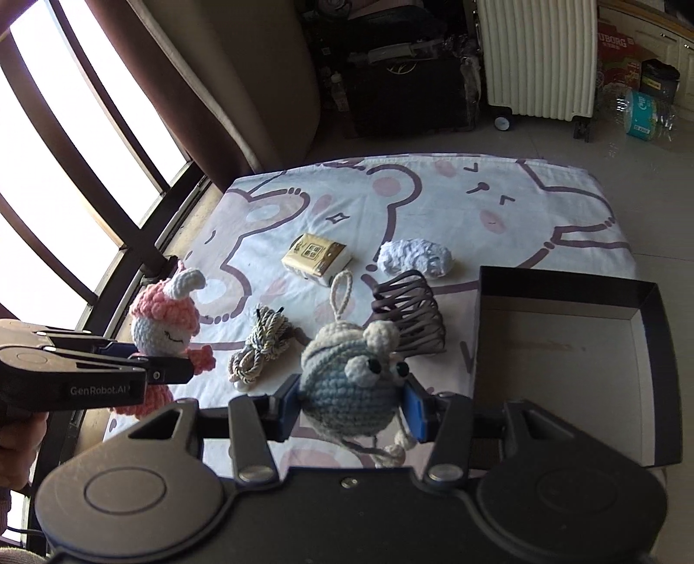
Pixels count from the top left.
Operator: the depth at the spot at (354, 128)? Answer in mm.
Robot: 909
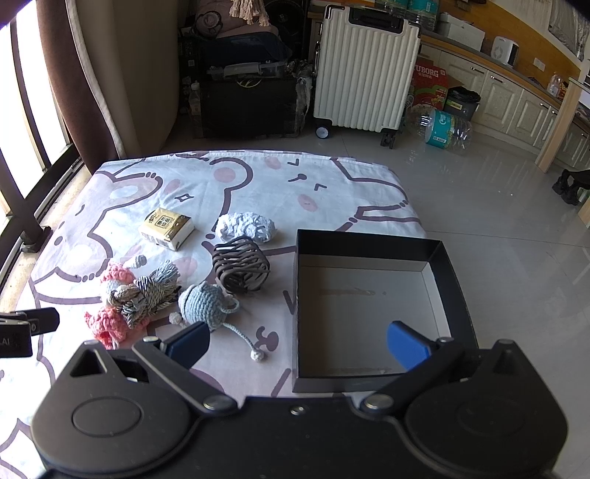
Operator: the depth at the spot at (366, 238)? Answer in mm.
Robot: 334
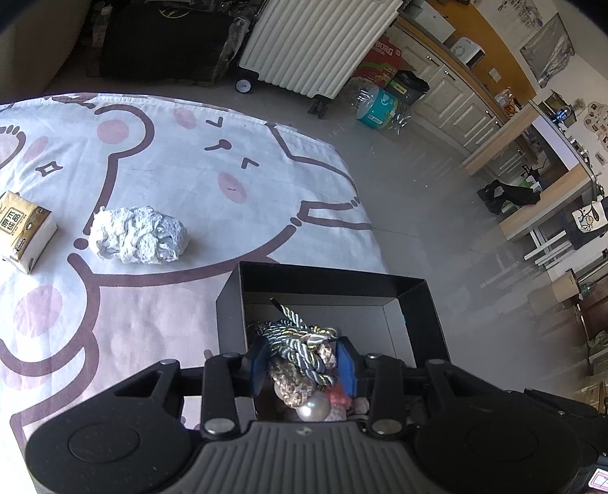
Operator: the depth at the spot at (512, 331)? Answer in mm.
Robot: 910
